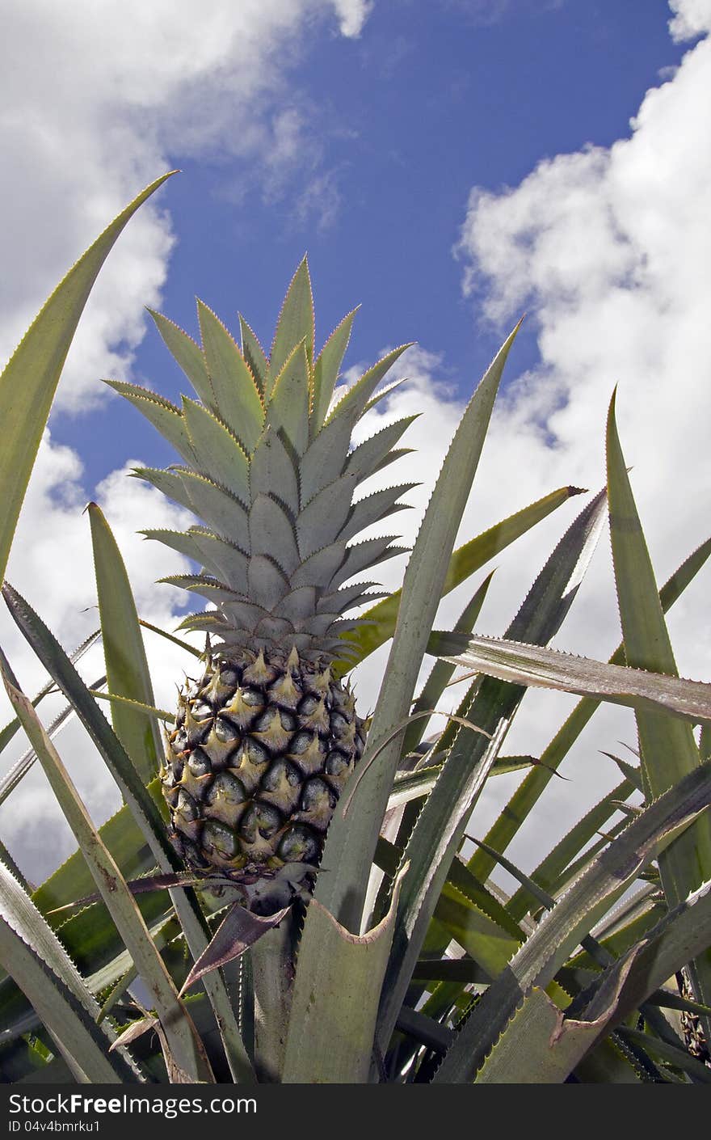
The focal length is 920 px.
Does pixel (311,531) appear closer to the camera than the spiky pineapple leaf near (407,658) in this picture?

No

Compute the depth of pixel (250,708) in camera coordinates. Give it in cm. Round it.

Looks like 49 cm.

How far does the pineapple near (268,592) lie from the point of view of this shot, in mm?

541 mm or so.

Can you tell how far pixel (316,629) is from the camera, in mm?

550 mm.

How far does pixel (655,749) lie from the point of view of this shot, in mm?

Estimated at 508 mm.

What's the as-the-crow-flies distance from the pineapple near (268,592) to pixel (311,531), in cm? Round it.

Just about 4 cm.

